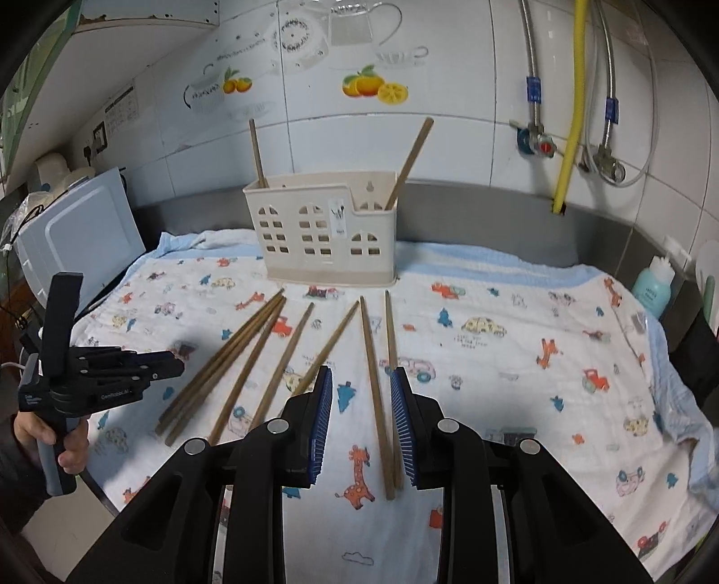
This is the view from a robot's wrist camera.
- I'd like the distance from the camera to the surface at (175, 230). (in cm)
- 54.2 centimetres.
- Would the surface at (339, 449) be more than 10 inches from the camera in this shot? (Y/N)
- N.
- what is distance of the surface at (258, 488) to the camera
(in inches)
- 2.1 inches.
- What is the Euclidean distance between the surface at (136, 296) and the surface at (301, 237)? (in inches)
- 14.2 inches.
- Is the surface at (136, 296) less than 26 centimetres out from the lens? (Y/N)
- N.
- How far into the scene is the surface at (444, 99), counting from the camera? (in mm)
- 308 millimetres.
